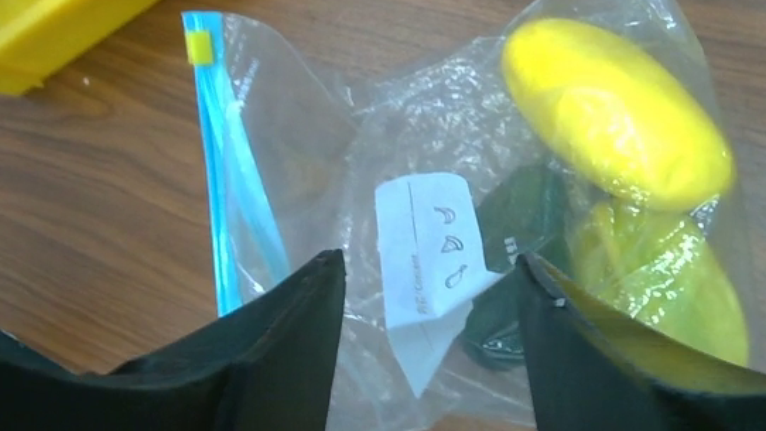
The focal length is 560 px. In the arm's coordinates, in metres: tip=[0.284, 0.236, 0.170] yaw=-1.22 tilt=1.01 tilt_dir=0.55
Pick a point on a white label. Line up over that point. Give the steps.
White label: pixel (435, 270)
Going straight down, the gripper lands at: (473, 257)
Offset right in the image ~ -0.013 m
Offset up in the image ~ -0.005 m
Image right, in the arm's axes = (cos(yaw), sin(yaw)) = (cos(-1.22), sin(-1.22)) = (0.344, -0.939)
Image up, in the arm's axes = (-sin(yaw), cos(yaw)) = (0.939, 0.344)
Move = offset right * image right + offset up * image up = -0.013 * (0.344, -0.939) + (-0.005) * (0.939, 0.344) = (-0.009, 0.010) m
New position = tip + move = (0.284, 0.236) + (-0.009, 0.010) = (0.275, 0.246) m
Distance to move = sqrt((-0.009)**2 + 0.010**2) = 0.013 m
Lined up already (within 0.02 m)? 0.013 < 0.02, so yes
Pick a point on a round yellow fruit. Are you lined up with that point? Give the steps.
Round yellow fruit: pixel (645, 262)
Going straight down, the gripper lands at: (473, 257)
Offset right in the image ~ 0.060 m
Offset up in the image ~ -0.002 m
Image right, in the arm's axes = (cos(yaw), sin(yaw)) = (cos(-1.22), sin(-1.22)) = (0.344, -0.939)
Image up, in the arm's axes = (-sin(yaw), cos(yaw)) = (0.939, 0.344)
Move = offset right * image right + offset up * image up = 0.060 * (0.344, -0.939) + (-0.002) * (0.939, 0.344) = (0.019, -0.057) m
New position = tip + move = (0.284, 0.236) + (0.019, -0.057) = (0.303, 0.179) m
Distance to move = sqrt(0.019**2 + (-0.057)**2) = 0.060 m
Lined up (within 0.02 m)? 0.060 >= 0.02, so no
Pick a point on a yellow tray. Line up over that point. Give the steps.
Yellow tray: pixel (43, 9)
Going straight down, the gripper lands at: (473, 257)
Offset right in the image ~ -0.263 m
Offset up in the image ~ 0.142 m
Image right, in the arm's axes = (cos(yaw), sin(yaw)) = (cos(-1.22), sin(-1.22)) = (0.344, -0.939)
Image up, in the arm's axes = (-sin(yaw), cos(yaw)) = (0.939, 0.344)
Move = offset right * image right + offset up * image up = -0.263 * (0.344, -0.939) + 0.142 * (0.939, 0.344) = (0.043, 0.296) m
New position = tip + move = (0.284, 0.236) + (0.043, 0.296) = (0.327, 0.532) m
Distance to move = sqrt(0.043**2 + 0.296**2) = 0.299 m
Lined up already (within 0.02 m)? 0.299 >= 0.02, so no
